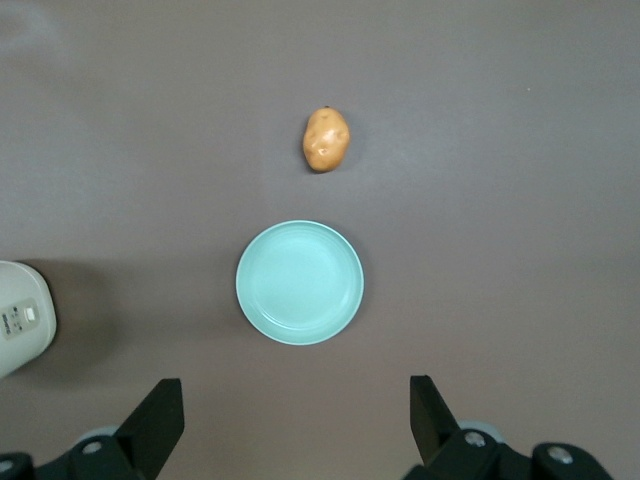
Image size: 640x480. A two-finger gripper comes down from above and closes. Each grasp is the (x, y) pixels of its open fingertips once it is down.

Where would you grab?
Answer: [[298, 131], [352, 151]]

